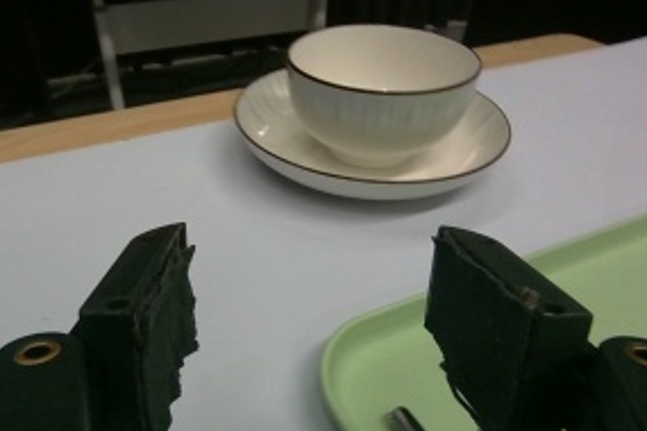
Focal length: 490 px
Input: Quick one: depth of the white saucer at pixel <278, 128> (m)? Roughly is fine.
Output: 0.35m.
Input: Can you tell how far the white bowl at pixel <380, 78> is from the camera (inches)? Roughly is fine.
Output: 13in.
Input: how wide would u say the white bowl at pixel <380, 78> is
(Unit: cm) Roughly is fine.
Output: 10cm.
